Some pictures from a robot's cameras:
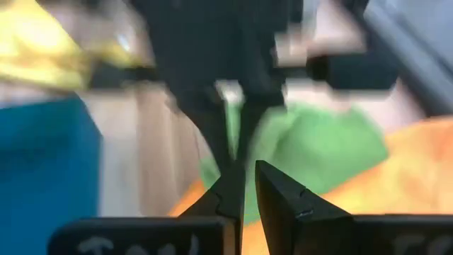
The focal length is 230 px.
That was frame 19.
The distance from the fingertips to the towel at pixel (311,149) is 0.179m.
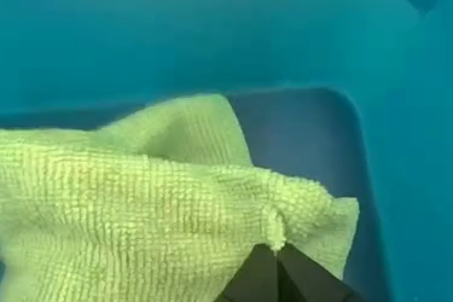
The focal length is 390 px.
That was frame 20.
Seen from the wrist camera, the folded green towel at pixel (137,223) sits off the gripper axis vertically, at 0.010m up.
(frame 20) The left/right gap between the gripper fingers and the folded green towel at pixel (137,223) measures 0.037m to the left.
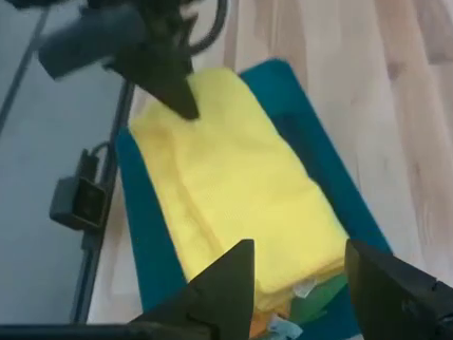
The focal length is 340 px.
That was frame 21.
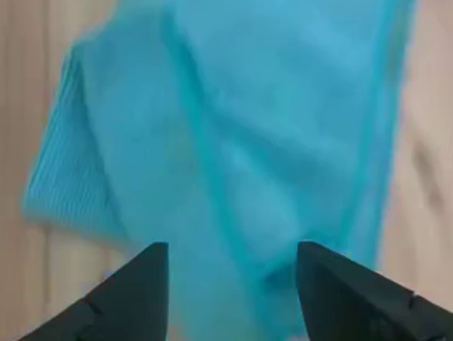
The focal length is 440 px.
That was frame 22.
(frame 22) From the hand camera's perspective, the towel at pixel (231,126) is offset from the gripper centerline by 0.007m up.
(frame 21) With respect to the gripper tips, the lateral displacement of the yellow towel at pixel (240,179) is 0.032m to the left.
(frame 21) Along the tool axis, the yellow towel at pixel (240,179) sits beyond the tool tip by 0.154m.
